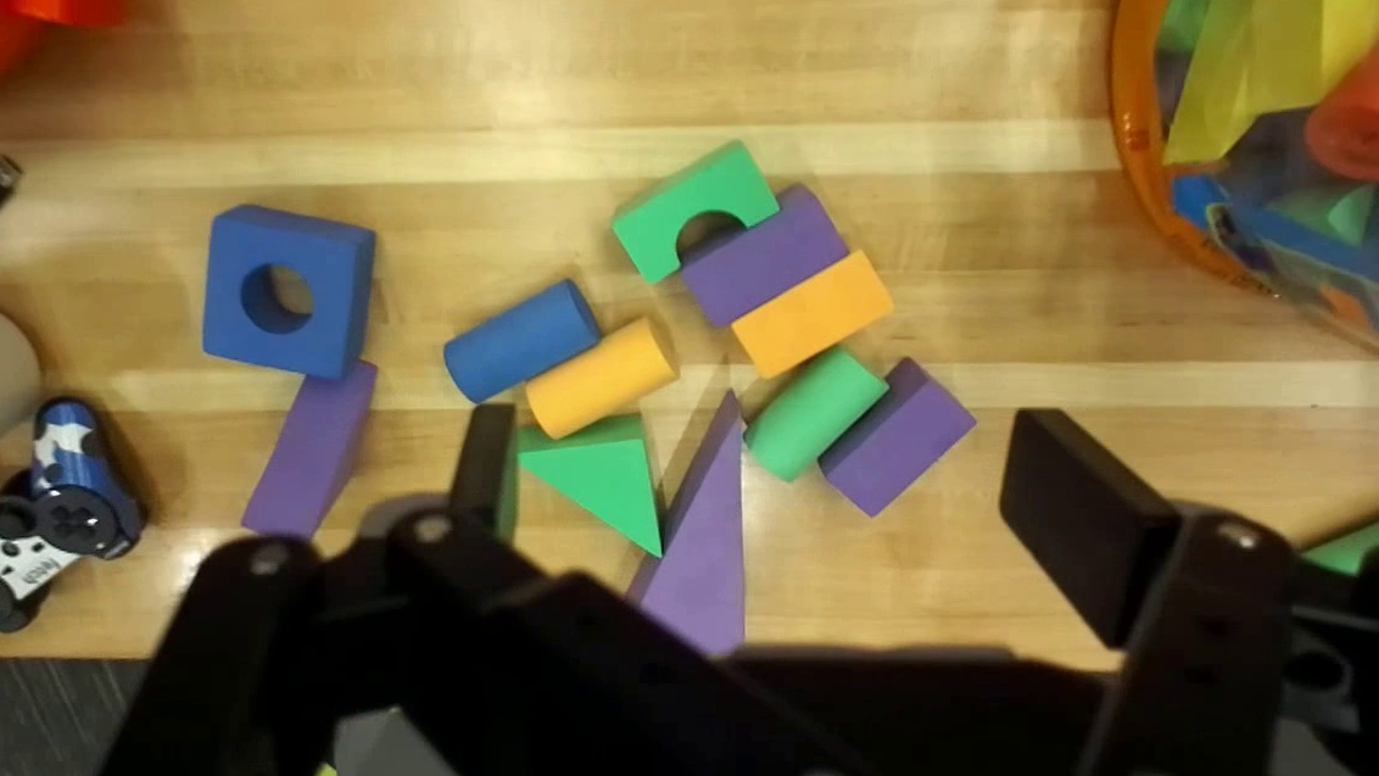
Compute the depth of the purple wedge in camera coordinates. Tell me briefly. That's 19.7 inches.
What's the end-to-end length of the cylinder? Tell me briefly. My estimate is 3.1 inches.
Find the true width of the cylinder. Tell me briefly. 1.4 inches, roughly.
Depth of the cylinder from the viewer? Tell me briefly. About 18.1 inches from the camera.
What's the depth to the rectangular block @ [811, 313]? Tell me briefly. Estimated at 17.5 inches.
